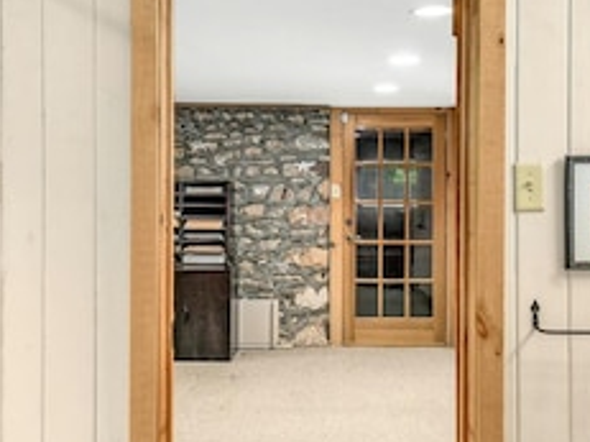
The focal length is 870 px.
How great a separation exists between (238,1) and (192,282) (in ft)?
12.0

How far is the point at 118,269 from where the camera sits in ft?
7.34

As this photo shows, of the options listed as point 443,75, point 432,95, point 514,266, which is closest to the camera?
point 514,266

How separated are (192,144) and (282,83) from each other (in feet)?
5.41

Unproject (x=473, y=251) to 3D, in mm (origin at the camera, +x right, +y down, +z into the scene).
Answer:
(451, 77, 2146)

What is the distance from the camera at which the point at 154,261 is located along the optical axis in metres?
2.22

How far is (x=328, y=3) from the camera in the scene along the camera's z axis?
4.21 meters

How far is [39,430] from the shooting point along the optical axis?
224 centimetres

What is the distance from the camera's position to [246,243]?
8.07 m

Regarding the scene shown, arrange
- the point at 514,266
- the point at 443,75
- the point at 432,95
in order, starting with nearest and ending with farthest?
1. the point at 514,266
2. the point at 443,75
3. the point at 432,95

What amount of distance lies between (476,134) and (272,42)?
10.4ft

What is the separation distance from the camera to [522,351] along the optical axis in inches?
83.3

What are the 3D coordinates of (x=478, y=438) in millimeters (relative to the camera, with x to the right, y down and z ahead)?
(458, 539, 2094)

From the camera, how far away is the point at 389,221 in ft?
26.4

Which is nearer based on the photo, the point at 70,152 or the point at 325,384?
the point at 70,152

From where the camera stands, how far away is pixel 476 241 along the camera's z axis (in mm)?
2135

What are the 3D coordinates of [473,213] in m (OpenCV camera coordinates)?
(0.46, -0.02, 2.18)

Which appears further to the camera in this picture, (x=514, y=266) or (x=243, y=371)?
(x=243, y=371)

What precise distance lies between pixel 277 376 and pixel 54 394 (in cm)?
450

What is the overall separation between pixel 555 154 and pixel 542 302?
14.6 inches

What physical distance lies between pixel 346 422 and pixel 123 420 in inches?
125

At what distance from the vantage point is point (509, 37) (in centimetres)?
214
